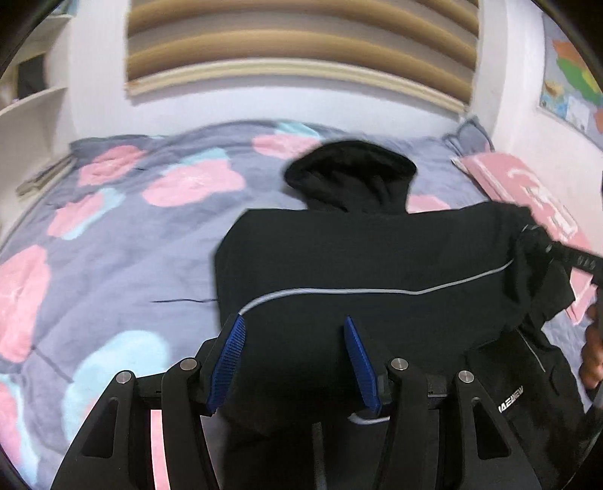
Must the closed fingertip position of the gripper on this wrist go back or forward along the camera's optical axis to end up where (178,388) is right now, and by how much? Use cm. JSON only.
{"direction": "back", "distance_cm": 7.0}

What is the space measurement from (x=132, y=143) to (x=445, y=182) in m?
1.093

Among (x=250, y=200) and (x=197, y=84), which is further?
(x=197, y=84)

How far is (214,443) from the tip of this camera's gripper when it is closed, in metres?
0.158

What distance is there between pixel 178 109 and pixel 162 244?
2.004 ft

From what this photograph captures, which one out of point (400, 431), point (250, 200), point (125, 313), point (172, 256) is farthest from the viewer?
point (250, 200)

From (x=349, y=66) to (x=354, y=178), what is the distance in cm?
50.2

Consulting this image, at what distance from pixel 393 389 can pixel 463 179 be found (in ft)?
2.853

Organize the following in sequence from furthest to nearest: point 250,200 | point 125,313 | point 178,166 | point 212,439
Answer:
point 178,166
point 250,200
point 125,313
point 212,439

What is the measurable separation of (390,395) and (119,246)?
16.94 inches

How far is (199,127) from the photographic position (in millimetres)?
695

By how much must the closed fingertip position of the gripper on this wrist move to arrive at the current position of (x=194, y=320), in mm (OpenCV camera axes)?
(-124, 42, 123)

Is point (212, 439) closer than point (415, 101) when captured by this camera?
Yes

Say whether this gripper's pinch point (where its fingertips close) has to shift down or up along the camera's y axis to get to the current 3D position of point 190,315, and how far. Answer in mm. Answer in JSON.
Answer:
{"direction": "down", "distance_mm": 38}

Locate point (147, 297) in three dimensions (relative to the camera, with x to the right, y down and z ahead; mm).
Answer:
(-201, 56, 263)

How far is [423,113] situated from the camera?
74.9cm

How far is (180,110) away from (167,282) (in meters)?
0.693

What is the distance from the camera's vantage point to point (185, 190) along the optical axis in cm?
44.3

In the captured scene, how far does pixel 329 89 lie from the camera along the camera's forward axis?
0.672m

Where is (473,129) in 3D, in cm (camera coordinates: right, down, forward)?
(76.1, -55.0, 67.6)

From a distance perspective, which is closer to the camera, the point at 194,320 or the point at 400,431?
the point at 400,431

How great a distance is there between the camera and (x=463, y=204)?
536mm

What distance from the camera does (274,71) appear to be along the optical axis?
1.906ft

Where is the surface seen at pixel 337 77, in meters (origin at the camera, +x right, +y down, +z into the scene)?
(0.135, -0.614, 0.619)

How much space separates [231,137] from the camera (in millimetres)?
656

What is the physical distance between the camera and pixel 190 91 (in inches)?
23.11

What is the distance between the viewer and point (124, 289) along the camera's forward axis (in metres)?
0.264
